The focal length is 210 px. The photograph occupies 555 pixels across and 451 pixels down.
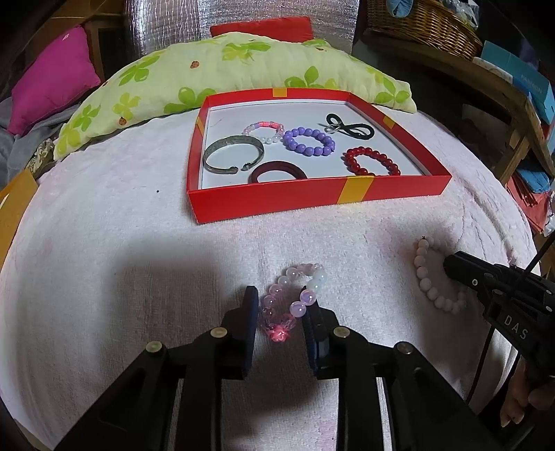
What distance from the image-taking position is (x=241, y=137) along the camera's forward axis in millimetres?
219

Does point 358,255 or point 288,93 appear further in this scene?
point 288,93

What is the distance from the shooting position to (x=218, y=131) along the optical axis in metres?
0.243

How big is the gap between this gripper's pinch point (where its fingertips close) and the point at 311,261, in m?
0.033

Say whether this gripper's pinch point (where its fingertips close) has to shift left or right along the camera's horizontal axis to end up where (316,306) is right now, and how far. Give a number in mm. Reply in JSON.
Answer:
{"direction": "right", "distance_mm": 20}

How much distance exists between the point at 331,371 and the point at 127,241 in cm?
17.1

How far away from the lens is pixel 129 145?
24.7 centimetres

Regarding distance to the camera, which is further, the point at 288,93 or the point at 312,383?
the point at 288,93

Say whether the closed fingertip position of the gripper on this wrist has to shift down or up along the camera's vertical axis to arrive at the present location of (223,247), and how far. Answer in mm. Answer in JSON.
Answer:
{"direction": "up", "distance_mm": 28}

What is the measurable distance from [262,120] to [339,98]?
18.5cm

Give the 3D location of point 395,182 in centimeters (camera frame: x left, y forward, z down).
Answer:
(-10.4, 16.3, -4.9)

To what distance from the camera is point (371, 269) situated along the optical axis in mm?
139

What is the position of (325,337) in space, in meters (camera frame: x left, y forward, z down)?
(-0.019, 0.077, 0.039)

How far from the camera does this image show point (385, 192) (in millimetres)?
172

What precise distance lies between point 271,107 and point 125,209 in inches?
10.37

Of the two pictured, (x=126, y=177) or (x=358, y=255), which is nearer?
(x=358, y=255)

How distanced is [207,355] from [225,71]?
0.420 meters

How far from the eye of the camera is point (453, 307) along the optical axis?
116 millimetres

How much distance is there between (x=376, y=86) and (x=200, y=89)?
38.1cm

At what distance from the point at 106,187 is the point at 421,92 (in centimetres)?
122.3

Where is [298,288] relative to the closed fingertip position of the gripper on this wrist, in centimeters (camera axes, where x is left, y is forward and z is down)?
(-1.3, -0.3, -0.4)

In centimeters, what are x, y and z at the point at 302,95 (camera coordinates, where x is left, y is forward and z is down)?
(-4.6, 32.1, -25.7)

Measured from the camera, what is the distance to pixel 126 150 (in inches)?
9.40

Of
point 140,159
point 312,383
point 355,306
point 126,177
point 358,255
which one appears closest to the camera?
point 312,383

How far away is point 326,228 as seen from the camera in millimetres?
158

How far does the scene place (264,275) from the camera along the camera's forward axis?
5.31 inches

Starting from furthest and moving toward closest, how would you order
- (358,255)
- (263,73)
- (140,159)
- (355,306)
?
(263,73)
(140,159)
(358,255)
(355,306)
